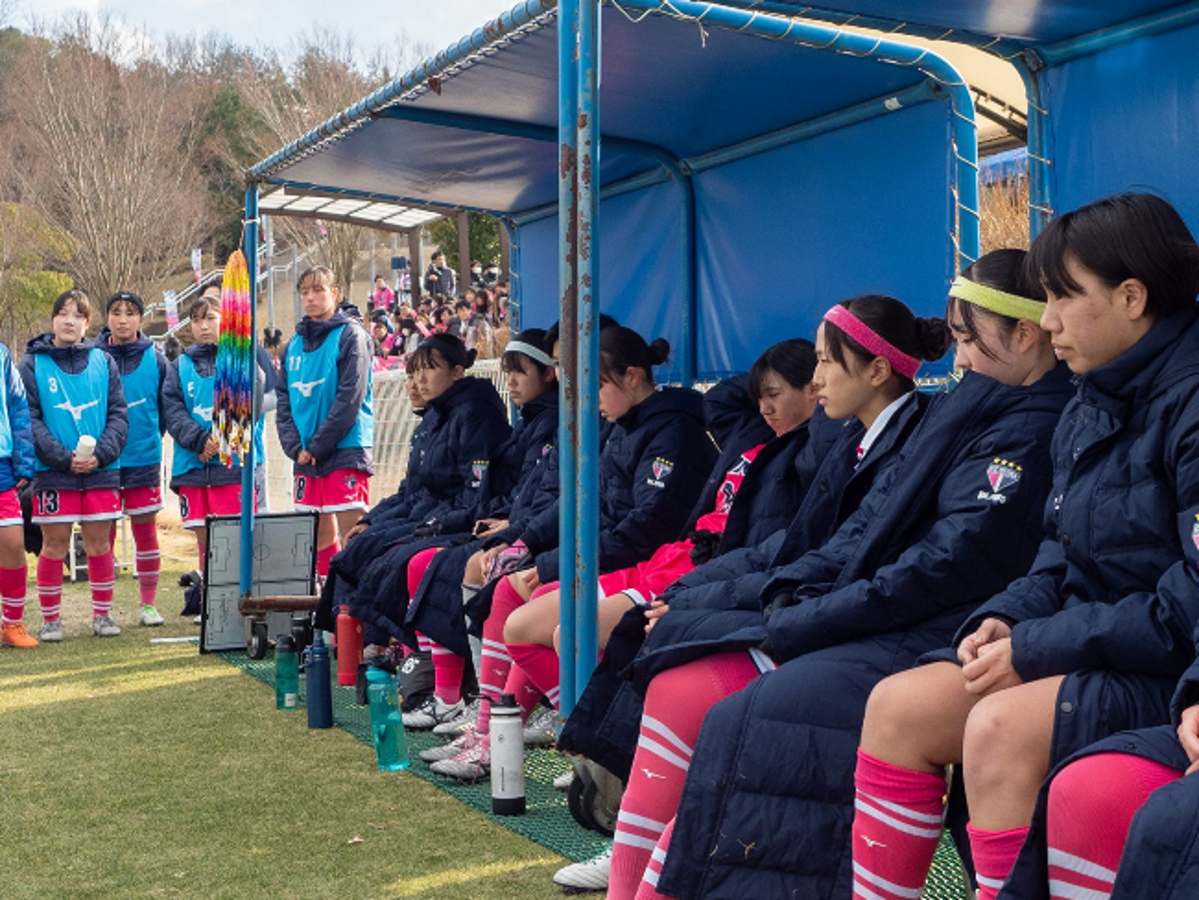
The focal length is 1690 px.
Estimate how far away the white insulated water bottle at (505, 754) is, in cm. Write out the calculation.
Opposite edges: (505, 696), (508, 815)
Actual span ≈ 34.4 cm
Span in the image = √((508 − 505)² + (815 − 696)²) = 119 px
Distance = focal length × actual span / span in the image = 1690 × 34.4 / 119 = 488.5 cm
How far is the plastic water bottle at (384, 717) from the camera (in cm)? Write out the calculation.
Opposite edges: (377, 666), (391, 770)
Actual span ≈ 34.2 cm
Span in the image = √((391 − 377)² + (770 − 666)²) = 105 px
Distance = focal length × actual span / span in the image = 1690 × 34.2 / 105 = 550.5 cm
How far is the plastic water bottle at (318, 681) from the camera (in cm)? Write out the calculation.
Opposite edges: (319, 633), (318, 729)
Actual span ≈ 35.4 cm
Span in the image = √((319 − 318)² + (729 − 633)²) = 96 px
Distance = focal length × actual span / span in the image = 1690 × 35.4 / 96 = 623.2 cm
